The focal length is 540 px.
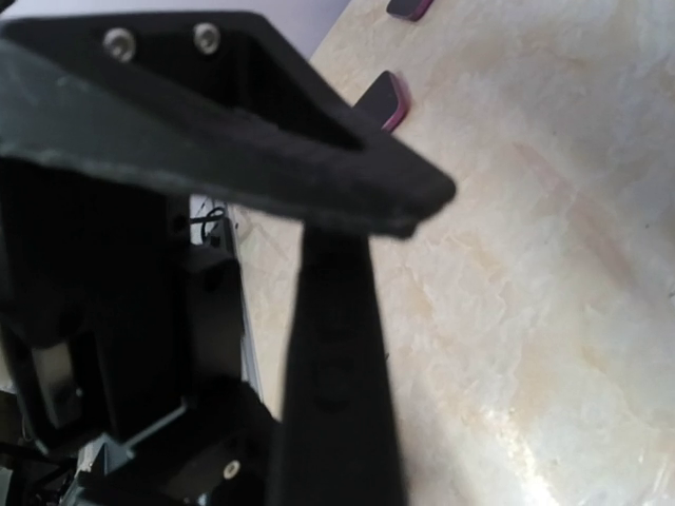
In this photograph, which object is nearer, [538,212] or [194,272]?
[194,272]

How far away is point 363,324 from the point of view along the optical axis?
62 mm

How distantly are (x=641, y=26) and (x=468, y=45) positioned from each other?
0.505ft

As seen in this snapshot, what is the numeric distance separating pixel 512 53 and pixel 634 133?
0.132m

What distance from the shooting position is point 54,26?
79 millimetres

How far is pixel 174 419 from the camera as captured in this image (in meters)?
0.159

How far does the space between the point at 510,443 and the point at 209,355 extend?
170mm

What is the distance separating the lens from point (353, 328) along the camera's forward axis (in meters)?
0.061

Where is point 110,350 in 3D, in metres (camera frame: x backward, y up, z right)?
(-0.131, -0.025, -0.057)

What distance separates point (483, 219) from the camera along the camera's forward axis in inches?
12.77

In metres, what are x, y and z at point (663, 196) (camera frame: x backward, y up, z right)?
(-0.229, 0.027, 0.156)

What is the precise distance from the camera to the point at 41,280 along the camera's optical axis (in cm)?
10.7

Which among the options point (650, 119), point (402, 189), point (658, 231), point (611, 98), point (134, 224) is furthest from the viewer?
point (611, 98)

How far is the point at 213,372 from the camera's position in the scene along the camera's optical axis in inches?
6.32

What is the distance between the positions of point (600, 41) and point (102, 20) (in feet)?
0.988

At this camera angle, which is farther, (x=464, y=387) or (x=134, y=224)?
(x=464, y=387)

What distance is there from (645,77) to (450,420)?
0.708ft

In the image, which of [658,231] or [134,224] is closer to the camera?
[134,224]

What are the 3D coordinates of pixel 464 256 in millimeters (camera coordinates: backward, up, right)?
(-327, -2, 81)

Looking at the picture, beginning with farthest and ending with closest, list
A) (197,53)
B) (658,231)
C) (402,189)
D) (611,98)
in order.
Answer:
(611,98) > (658,231) > (197,53) > (402,189)

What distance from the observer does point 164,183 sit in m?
0.076

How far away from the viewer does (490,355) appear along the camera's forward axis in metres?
0.283

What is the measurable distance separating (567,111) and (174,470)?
279 millimetres
